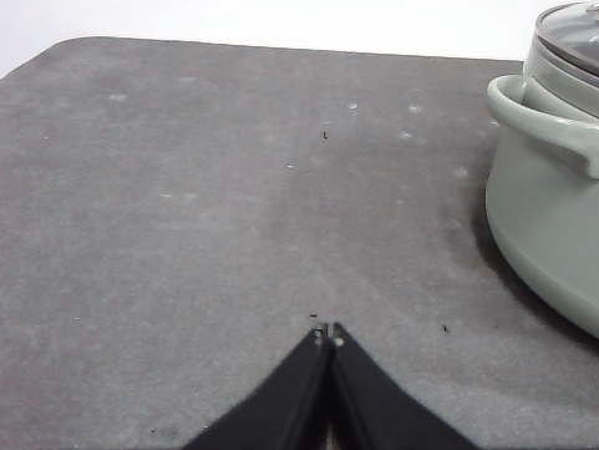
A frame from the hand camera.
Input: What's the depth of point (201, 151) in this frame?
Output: It's roughly 472 millimeters from the lens.
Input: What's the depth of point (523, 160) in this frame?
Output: It's roughly 293 millimeters from the lens.
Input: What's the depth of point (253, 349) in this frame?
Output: It's roughly 284 millimeters from the lens.
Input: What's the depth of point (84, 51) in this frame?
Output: It's roughly 694 millimeters from the lens.
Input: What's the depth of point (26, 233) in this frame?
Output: It's roughly 364 millimeters from the lens.
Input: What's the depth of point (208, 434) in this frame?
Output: It's roughly 85 millimeters from the lens.
